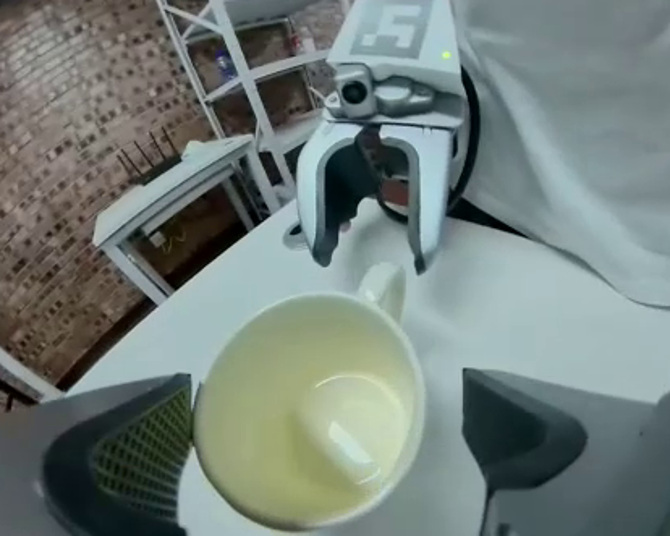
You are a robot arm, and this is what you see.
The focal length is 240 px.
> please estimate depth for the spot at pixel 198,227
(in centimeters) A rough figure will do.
178 cm
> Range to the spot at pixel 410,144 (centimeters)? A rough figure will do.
15 cm
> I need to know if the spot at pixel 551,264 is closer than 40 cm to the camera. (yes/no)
Yes
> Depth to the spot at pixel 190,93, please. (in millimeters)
1413 mm
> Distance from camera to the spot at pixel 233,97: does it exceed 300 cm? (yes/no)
No
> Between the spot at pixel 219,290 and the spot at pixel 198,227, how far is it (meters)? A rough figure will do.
1.82 m
